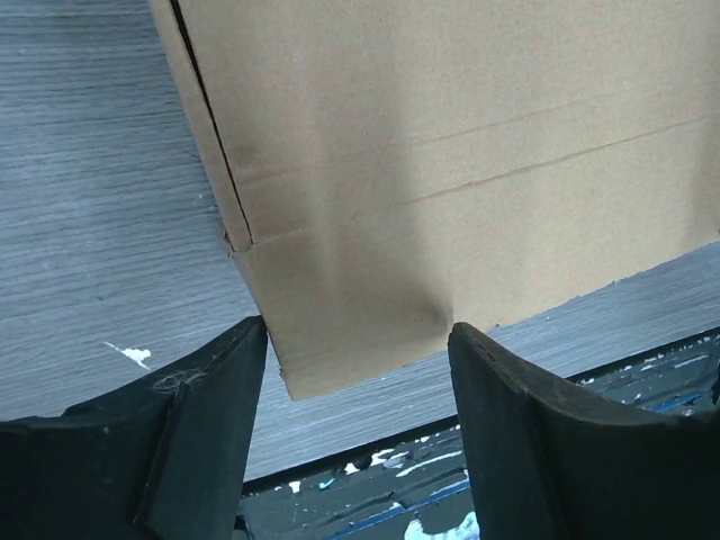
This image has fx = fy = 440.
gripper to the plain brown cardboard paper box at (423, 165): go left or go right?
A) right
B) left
A) right

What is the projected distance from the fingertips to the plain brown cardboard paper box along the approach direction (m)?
0.022 m

